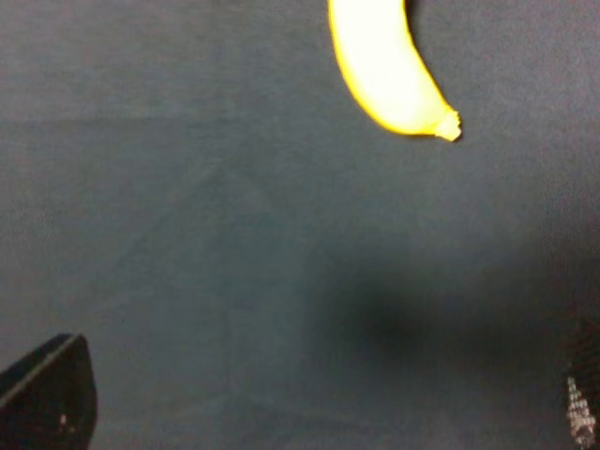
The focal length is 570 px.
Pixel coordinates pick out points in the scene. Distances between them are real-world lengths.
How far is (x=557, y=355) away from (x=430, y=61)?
0.157 meters

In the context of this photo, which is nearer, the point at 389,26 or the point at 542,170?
the point at 389,26

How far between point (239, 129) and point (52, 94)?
0.287 feet

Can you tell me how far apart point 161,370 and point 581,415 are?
224 millimetres

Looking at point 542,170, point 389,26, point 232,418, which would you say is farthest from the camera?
point 232,418

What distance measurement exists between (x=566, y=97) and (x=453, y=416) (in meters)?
0.165

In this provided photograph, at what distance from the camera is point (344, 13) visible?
0.239m

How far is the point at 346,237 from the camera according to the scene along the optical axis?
0.276 meters

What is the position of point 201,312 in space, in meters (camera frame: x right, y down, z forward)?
(-0.049, 0.045, 0.283)

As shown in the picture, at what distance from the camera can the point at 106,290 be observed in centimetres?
28.1

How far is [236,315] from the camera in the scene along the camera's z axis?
284 mm

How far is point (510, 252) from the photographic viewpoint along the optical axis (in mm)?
277

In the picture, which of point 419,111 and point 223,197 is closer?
point 419,111

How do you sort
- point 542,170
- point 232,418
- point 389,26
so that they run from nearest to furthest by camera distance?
point 389,26
point 542,170
point 232,418

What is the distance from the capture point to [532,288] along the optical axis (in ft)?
0.919

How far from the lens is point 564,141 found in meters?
0.267

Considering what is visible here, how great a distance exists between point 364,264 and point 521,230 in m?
0.077

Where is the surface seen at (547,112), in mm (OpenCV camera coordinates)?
(114, -51, 265)

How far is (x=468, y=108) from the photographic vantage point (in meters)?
0.265

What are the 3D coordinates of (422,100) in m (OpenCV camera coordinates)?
(0.054, -0.053, 0.249)

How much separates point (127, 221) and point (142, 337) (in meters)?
0.059

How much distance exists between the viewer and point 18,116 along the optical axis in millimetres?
267

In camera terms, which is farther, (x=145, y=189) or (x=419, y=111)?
(x=145, y=189)
